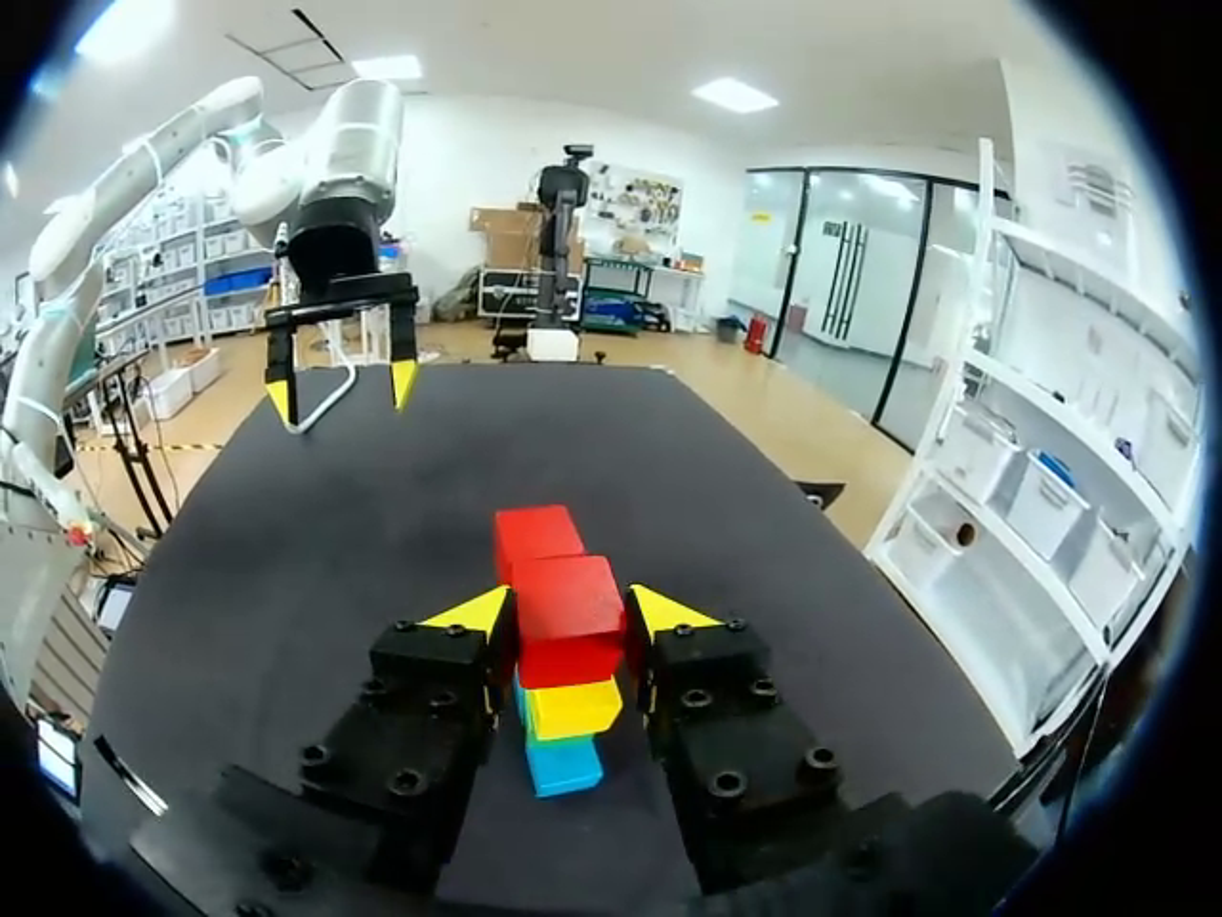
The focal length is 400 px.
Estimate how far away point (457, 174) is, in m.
3.399
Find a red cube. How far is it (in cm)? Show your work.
Position in the image: (537, 533)
Edge pixels: (496, 548), (579, 539)
Apparent size = √((579 - 496)² + (548 - 539)²) = 83 px
Physical size ≈ 3.2 cm
Depth = focal length × physical size / apparent size = 400 × 3.2 / 83 = 15.4 cm
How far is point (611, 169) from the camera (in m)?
3.767
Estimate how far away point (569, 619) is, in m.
0.096
